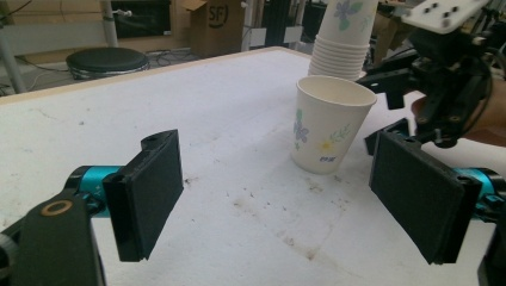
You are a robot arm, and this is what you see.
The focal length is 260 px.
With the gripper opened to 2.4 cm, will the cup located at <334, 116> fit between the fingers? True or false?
false
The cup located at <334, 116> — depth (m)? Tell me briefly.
Seen from the camera, the cup located at <334, 116> lies at a depth of 0.220 m.
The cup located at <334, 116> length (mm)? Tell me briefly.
The true length of the cup located at <334, 116>, not its pixel size, is 98 mm.
